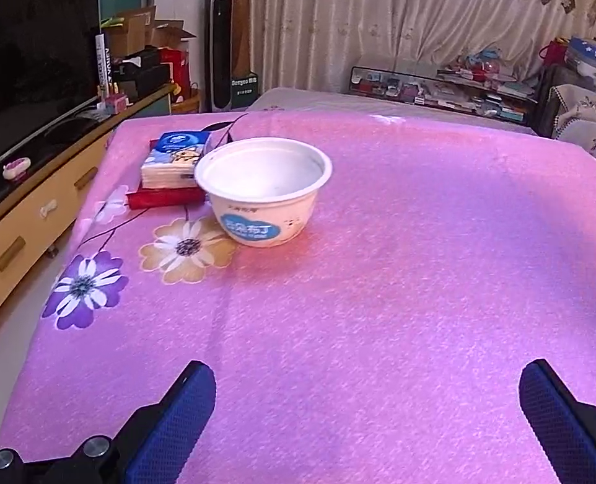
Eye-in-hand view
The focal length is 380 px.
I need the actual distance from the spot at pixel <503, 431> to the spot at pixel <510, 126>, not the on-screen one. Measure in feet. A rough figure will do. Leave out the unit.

8

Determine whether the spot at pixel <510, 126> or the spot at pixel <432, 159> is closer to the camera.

spot at pixel <432, 159>

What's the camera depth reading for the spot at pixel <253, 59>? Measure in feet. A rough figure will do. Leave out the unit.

9

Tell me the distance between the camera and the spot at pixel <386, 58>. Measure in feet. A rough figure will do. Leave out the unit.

8

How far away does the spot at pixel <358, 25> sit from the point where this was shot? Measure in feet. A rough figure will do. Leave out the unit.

8

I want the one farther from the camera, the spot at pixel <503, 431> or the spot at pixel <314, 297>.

spot at pixel <314, 297>

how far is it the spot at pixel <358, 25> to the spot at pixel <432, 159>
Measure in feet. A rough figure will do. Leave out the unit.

8

